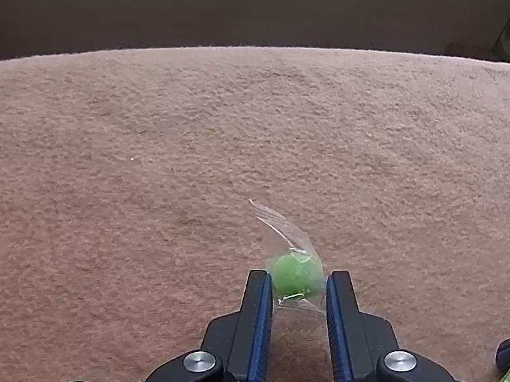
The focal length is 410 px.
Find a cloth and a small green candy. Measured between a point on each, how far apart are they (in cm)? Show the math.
Cloth: at (67, 227), depth ≈ 13.4 cm
Small green candy: at (298, 275), depth ≈ 12.8 cm
Gap in the image plane ≈ 8.6 cm
Depth gap = 13.4 - 12.8 = 0.6 cm
Straight-line distance = sqrt(gap in the image plane^2 + depth gap^2) = sqrt(8.6^2 + 0.6^2) = 8.6 cm
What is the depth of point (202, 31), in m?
0.656
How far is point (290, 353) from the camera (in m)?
0.125
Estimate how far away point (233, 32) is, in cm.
67.6
